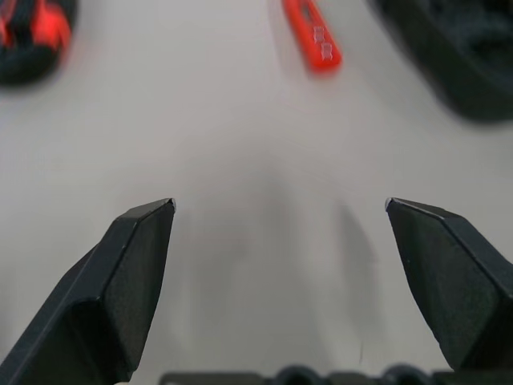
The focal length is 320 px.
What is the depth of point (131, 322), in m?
0.068
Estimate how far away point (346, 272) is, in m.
0.136
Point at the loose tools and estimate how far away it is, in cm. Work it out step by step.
Pixel: (313, 40)
Opposite edges: (297, 41), (326, 26)
Size in the image = √((326 - 297)² + (41 - 26)²) = 33 px
True size ≈ 1.8 cm
Depth = focal length × true size / size in the image = 320 × 1.8 / 33 = 17.5 cm
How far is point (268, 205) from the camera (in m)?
0.145
